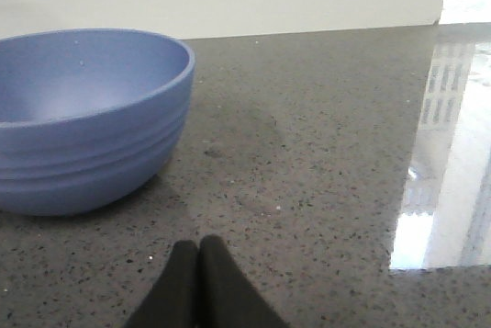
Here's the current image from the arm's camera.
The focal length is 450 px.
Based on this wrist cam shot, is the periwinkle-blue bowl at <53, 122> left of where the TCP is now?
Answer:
Yes.
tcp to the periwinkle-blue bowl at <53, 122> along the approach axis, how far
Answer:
The periwinkle-blue bowl at <53, 122>: 2.7 in.
